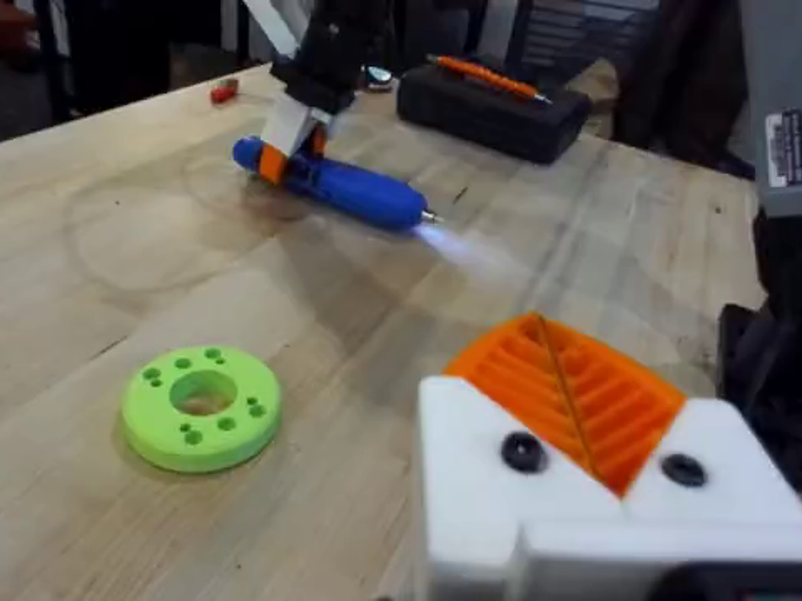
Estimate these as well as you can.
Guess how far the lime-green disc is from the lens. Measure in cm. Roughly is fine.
37 cm.

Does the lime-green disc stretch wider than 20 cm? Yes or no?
No.

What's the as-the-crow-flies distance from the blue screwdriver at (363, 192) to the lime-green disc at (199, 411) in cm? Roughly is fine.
29 cm.

